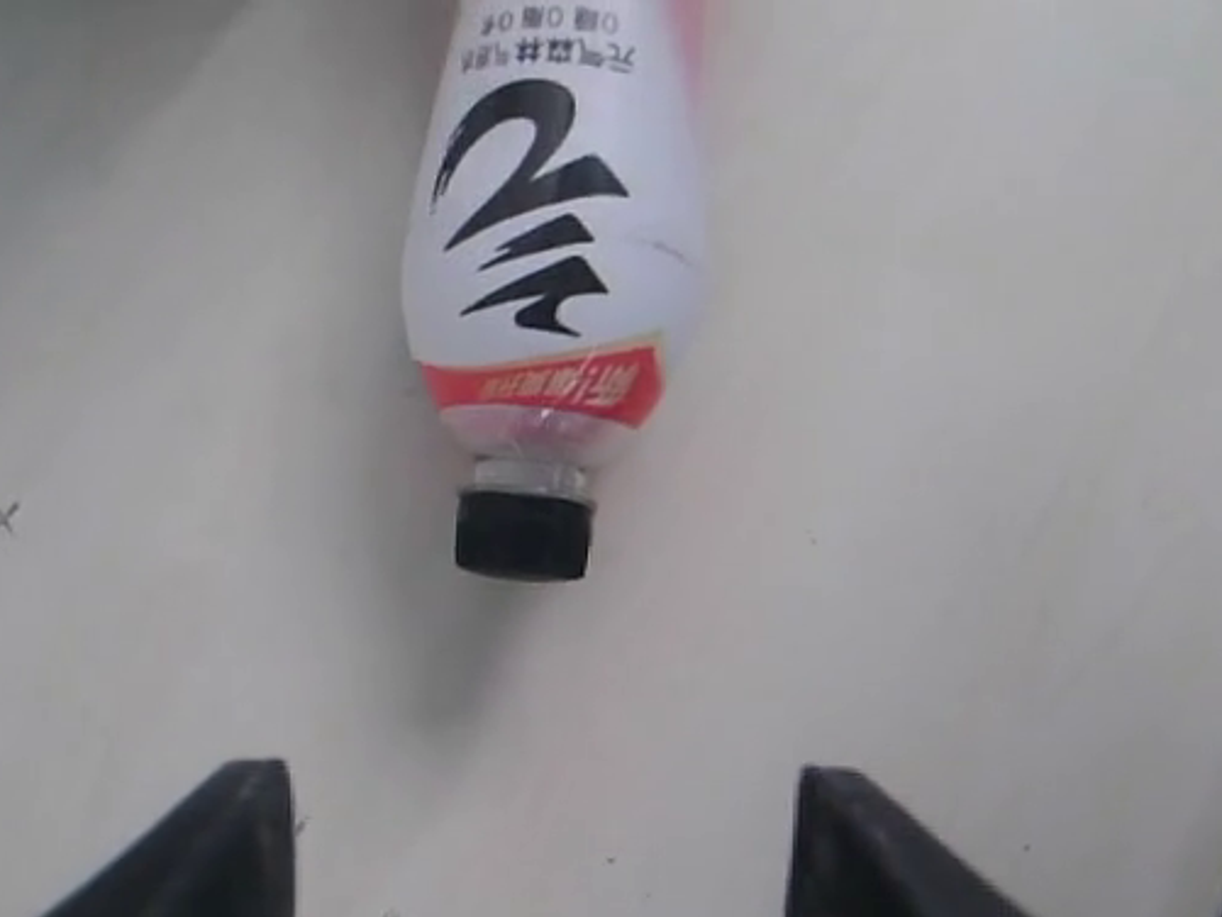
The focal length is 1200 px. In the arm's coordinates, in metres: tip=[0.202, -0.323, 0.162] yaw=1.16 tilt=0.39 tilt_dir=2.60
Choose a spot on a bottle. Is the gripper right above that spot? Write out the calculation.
Bottle: pixel (554, 230)
Spot straight below the gripper: (514, 676)
Offset right in the picture ≈ 0.006 m
Offset up in the picture ≈ 0.095 m
Picture right, in the arm's axes = (cos(yaw), sin(yaw)) = (cos(1.16), sin(1.16)) = (0.399, 0.917)
Picture up, in the arm's axes = (-sin(yaw), cos(yaw)) = (-0.917, 0.399)
Move = offset right × picture right + offset up × picture up = 0.006 × (0.399, 0.917) + 0.095 × (-0.917, 0.399) = (-0.085, 0.043) m
Target = tip + move = (0.202, -0.323) + (-0.085, 0.043) = (0.117, -0.280) m
Length of the move = √((-0.085)² + 0.043²) = 0.095 m
Lined up (within 0.02 m)? 0.095 ≥ 0.02, so no
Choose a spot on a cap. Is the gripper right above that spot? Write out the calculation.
Cap: pixel (523, 530)
Spot straight below the gripper: (514, 676)
Offset right in the picture ≈ 0.001 m
Offset up in the picture ≈ 0.036 m
Picture right, in the arm's axes = (cos(yaw), sin(yaw)) = (cos(1.16), sin(1.16)) = (0.399, 0.917)
Picture up, in the arm's axes = (-sin(yaw), cos(yaw)) = (-0.917, 0.399)
Move = offset right × picture right + offset up × picture up = 0.001 × (0.399, 0.917) + 0.036 × (-0.917, 0.399) = (-0.033, 0.015) m
Target = tip + move = (0.202, -0.323) + (-0.033, 0.015) = (0.169, -0.308) m
Length of the move = √((-0.033)² + 0.015²) = 0.036 m
Lined up (within 0.02 m)? 0.036 ≥ 0.02, so no
